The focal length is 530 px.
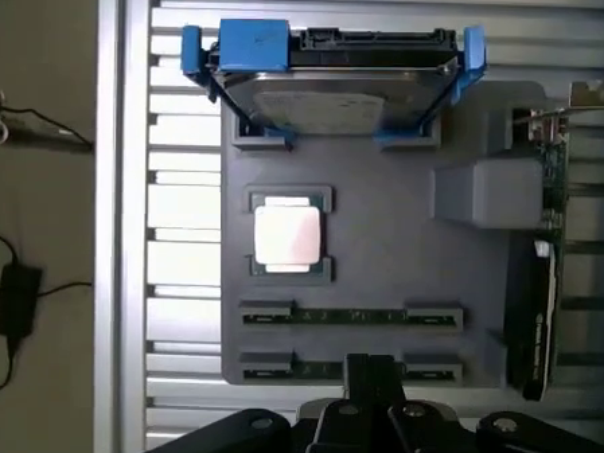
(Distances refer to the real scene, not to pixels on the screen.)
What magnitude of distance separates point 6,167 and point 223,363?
1.109m

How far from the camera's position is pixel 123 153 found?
1.236 ft

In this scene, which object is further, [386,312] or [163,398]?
[163,398]

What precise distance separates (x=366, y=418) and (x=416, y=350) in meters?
0.262

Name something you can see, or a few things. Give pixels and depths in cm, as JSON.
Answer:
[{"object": "ram", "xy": [349, 313], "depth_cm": 35.6}, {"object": "blue caddy", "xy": [335, 73], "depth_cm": 20.8}, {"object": "processor chip", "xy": [289, 231], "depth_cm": 34.5}, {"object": "grey holder tray", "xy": [369, 241], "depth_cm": 35.5}]

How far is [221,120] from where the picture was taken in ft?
1.183

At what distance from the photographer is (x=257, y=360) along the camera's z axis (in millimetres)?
348

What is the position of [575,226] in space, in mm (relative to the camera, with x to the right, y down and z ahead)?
(188, 0, 355)

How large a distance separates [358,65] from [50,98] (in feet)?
3.992

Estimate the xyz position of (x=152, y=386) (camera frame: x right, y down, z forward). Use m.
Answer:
(-0.105, 0.113, 0.380)

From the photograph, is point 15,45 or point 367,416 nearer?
point 367,416

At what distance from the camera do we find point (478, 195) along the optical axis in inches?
8.57

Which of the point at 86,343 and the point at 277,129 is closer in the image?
the point at 277,129

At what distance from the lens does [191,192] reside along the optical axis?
1.215 feet

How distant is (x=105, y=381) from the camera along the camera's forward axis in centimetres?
38.0

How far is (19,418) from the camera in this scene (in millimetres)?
1286

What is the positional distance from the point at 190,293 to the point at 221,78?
7.58 inches

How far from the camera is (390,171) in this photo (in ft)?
1.155
